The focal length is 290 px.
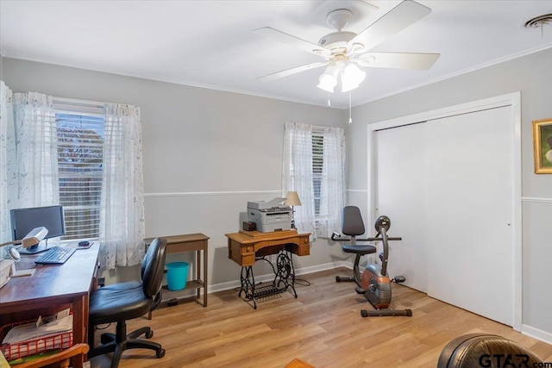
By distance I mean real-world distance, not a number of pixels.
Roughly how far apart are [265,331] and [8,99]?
9.97ft

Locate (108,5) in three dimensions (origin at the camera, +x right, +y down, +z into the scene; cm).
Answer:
(-111, -118, 190)

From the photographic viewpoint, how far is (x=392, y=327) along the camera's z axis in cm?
271

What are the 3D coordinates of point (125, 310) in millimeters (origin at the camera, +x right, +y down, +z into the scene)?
(-1052, 886, 2012)

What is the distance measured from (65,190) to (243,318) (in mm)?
2157

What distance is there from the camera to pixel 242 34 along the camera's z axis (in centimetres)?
226

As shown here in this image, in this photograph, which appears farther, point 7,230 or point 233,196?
point 233,196

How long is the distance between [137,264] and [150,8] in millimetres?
2439

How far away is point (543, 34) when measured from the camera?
229 cm

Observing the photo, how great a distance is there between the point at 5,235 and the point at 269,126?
2944mm

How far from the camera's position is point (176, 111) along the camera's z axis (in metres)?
3.37

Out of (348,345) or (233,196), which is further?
(233,196)

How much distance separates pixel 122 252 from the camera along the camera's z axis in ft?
9.75

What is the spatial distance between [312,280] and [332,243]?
2.52ft

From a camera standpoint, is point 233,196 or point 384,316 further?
point 233,196

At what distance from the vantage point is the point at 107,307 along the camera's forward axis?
6.61 ft

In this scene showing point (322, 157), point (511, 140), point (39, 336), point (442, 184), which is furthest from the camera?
point (322, 157)

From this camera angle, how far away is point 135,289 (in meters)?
2.34

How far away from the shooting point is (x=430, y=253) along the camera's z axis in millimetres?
3432

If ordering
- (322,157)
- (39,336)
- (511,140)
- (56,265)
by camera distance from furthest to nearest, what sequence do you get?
(322,157) → (511,140) → (56,265) → (39,336)

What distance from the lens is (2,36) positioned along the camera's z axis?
230cm

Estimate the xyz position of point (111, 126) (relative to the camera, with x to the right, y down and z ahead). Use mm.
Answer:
(-1694, -596, 2969)

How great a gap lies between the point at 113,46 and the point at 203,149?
4.54ft
